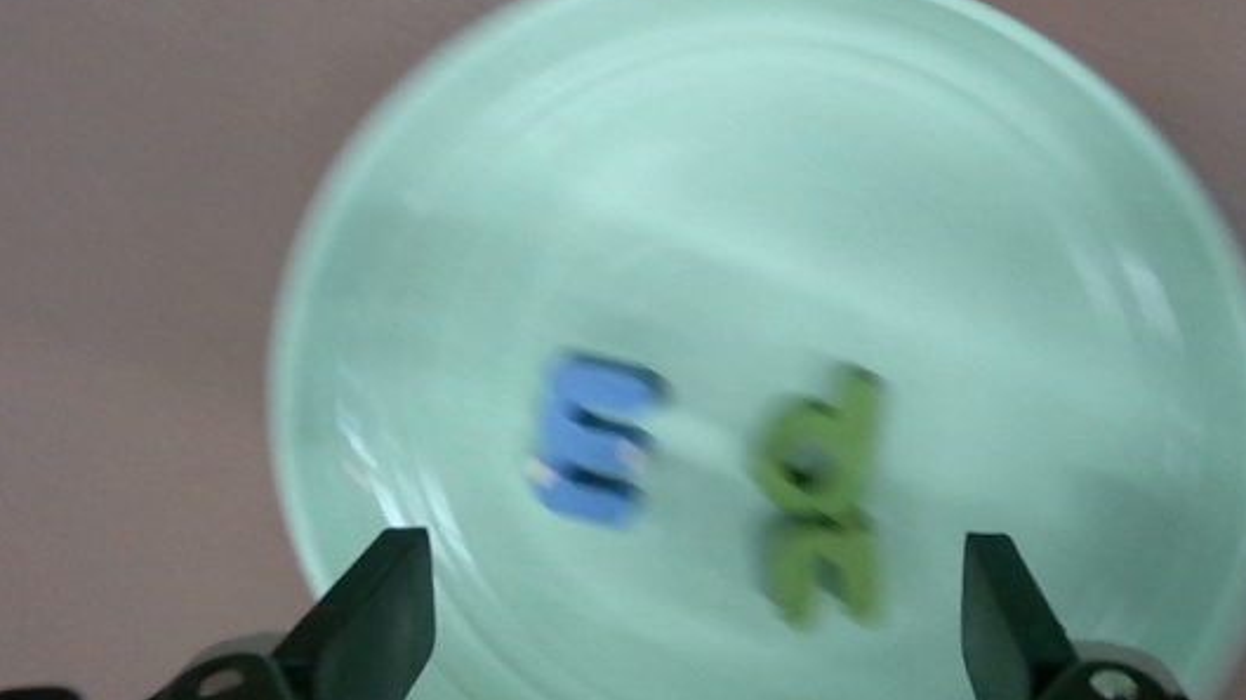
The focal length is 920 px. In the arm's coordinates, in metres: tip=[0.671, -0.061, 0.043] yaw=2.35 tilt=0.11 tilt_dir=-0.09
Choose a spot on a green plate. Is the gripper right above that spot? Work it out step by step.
Green plate: pixel (773, 114)
Spot straight below the gripper: (725, 481)
Offset right in the image ~ 0.013 m
Offset up in the image ~ 0.083 m
Image right, in the arm's axes = (cos(yaw), sin(yaw)) = (cos(2.35), sin(2.35)) = (-0.703, 0.711)
Image up, in the arm's axes = (-sin(yaw), cos(yaw)) = (-0.711, -0.703)
Move = offset right * image right + offset up * image up = 0.013 * (-0.703, 0.711) + 0.083 * (-0.711, -0.703) = (-0.068, -0.049) m
Target = tip + move = (0.671, -0.061) + (-0.068, -0.049) = (0.603, -0.110) m
Length of the move = sqrt((-0.068)**2 + (-0.049)**2) = 0.084 m
Lined up (within 0.02 m)? 0.084 >= 0.02, so no
